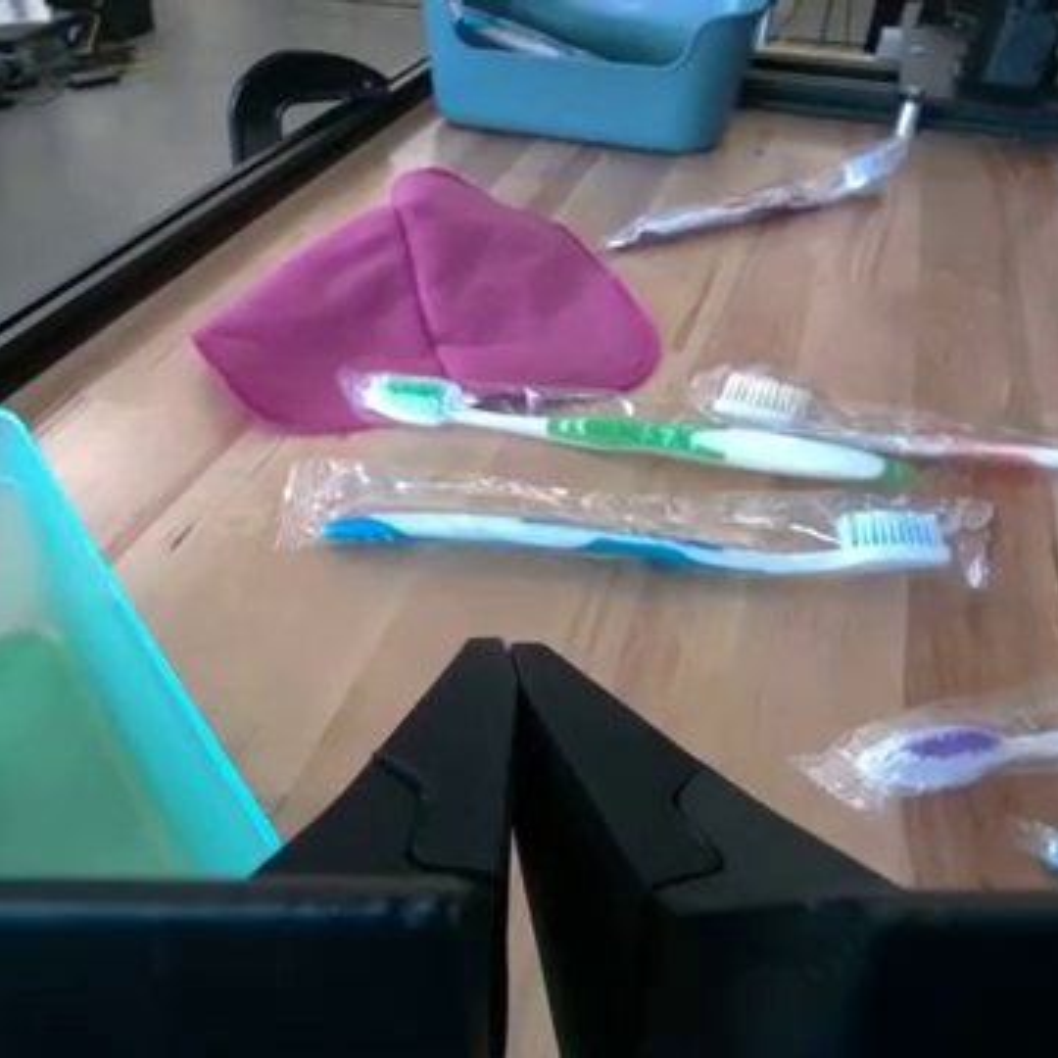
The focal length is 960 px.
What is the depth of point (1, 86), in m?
3.866
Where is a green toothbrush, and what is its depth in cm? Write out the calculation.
Location: (421, 401)
Opposite edges: (356, 392), (909, 468)
Apparent size = sqrt((909 - 356)^2 + (468 - 392)^2) = 558 px
Real size ≈ 19.2 cm
Distance = focal length * real size / apparent size = 960 * 19.2 / 558 = 33.0 cm
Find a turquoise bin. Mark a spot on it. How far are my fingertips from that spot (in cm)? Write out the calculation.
Where the fingertips would meet: at (511, 703), depth ≈ 11.0 cm
Turquoise bin: at (648, 98), depth ≈ 55.1 cm
Ahead = object depth - fingertip depth = 55.1 - 11.0 = 44.1 cm
Right of the fingertips ≈ 12.1 cm
Down from the fingertips ≈ -27.4 cm
Total distance = sqrt(ahead^2 + right^2 + down^2) = sqrt(44.1^2 + 12.1^2 + (-27.4)^2) = 53.3 cm
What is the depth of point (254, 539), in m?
0.297
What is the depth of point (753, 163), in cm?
56.3
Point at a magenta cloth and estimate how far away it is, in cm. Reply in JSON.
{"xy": [454, 289], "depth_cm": 41.0}
